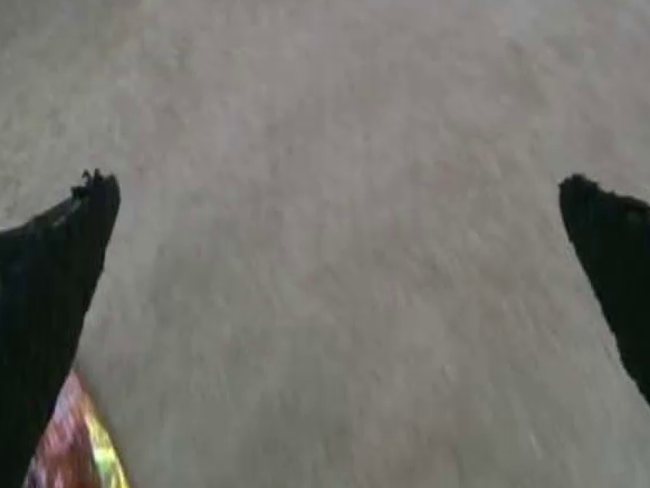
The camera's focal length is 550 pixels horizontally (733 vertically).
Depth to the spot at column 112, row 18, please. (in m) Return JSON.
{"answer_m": 0.345}
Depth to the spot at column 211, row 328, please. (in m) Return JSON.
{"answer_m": 0.271}
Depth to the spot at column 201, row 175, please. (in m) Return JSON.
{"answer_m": 0.303}
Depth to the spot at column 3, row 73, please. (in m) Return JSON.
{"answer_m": 0.322}
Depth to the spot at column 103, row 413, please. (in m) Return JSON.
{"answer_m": 0.250}
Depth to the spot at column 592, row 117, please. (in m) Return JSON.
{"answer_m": 0.336}
